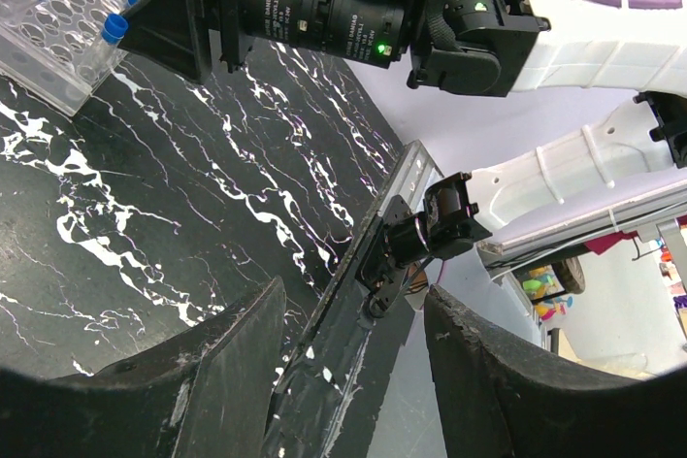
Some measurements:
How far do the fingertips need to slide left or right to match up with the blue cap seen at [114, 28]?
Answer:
0.160 m to the left
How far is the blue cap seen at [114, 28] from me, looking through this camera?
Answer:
0.274 m
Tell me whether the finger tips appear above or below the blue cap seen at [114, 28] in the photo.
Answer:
below
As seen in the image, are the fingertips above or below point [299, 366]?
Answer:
above
